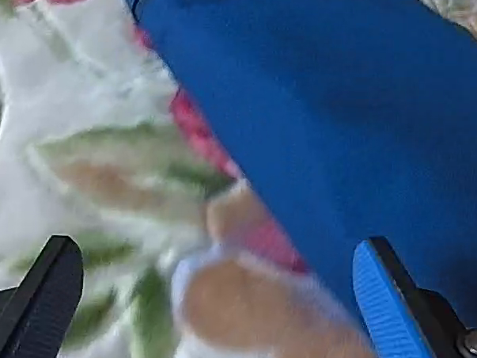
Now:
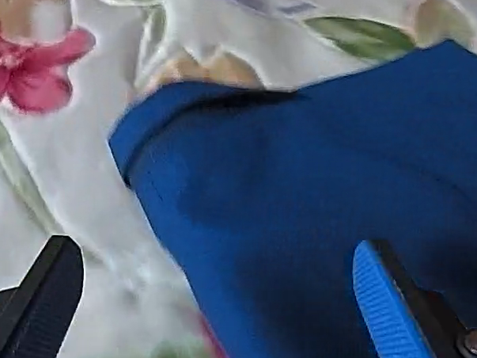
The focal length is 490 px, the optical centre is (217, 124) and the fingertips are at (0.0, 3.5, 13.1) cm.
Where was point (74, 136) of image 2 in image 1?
[94, 14]
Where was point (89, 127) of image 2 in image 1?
[106, 8]
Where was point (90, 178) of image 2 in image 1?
[104, 33]
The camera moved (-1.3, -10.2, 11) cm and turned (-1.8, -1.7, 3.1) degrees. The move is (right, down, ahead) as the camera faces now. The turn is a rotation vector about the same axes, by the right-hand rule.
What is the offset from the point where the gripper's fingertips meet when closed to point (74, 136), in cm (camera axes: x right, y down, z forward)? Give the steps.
Match in image 1: (94, 14)
Lens distortion: small
Corrected for the turn = (94, 14) rotated by (1.8, 1.7, -3.1) degrees = (102, 5)
Parallax in y = 5 − 136 = -131 px
Pixels from centre = 5 − 124 = -119 px
Depth = (focal length × move down − pixels from centre × move ahead) ÷ parallax = (490 × (-10.2) − (-119) × 11) ÷ (-131) = (-4998 − (-1309)) ÷ (-131) = -3689 ÷ (-131) = 28.2 cm
Right of the camera ≈ -8.4 cm
Down from the camera ≈ 0.7 cm
From the fingertips = (right, down, depth) − fingertips = (-8.4, 0.7, 28.2) − (0.0, 3.5, 13.1) = (-8.4, -2.8, 15.1) cm
Would closing now pinch that exact spot? no
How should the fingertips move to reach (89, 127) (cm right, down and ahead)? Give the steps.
Match in image 1: (106, 8)
Lens distortion: small
Corrected for the turn = (106, 8) rotated by (1.8, 1.7, -3.1) degrees = (114, -2)
Parallax in y = -2 − 127 = -129 px
Pixels from centre = -2 − 124 = -126 px
Depth = (focal length × move down − pixels from centre × move ahead) ÷ parallax = (490 × (-10.2) − (-126) × 11) ÷ (-129) = (-4998 − (-1386)) ÷ (-129) = -3612 ÷ (-129) = 28.0 cm
Right of the camera ≈ -7.5 cm
Down from the camera ≈ 0.1 cm
From the fingertips = (right, down, depth) − fingertips = (-7.5, 0.1, 28.0) − (0.0, 3.5, 13.1) = (-7.5, -3.4, 14.9) cm
Would closing now pinch that exact spot? no
